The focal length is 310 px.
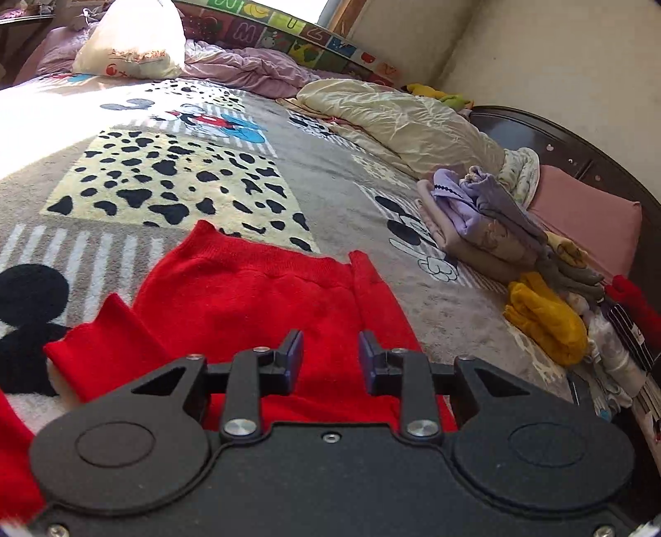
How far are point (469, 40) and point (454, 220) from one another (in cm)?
176.5

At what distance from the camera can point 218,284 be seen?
226 millimetres

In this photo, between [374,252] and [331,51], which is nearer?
[374,252]

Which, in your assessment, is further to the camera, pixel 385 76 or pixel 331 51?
pixel 385 76

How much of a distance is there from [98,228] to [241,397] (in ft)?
0.772

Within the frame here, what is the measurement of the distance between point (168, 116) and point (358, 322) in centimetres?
52.6

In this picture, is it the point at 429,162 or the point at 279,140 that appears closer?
the point at 279,140

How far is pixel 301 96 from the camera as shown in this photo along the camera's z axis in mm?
999

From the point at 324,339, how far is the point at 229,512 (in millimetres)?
188

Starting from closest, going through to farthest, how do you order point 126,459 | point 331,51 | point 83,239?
point 126,459 < point 83,239 < point 331,51

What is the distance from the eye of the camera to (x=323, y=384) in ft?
0.631

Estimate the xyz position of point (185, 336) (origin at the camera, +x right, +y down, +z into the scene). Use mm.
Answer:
(-93, 44, 175)

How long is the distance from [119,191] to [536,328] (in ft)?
1.989

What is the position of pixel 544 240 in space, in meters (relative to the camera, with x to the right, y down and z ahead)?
(0.411, -0.050, 0.495)

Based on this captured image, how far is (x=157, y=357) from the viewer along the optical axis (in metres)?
0.145

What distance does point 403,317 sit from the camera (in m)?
0.283

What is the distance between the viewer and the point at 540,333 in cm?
41.8

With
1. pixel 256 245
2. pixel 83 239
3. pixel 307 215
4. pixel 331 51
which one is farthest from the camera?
pixel 331 51

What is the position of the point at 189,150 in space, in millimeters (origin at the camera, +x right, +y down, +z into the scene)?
(-209, -169, 392)

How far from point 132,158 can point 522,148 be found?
4.508 ft

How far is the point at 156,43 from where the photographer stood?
619mm

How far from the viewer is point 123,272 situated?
0.191 meters

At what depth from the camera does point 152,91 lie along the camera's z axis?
0.583m
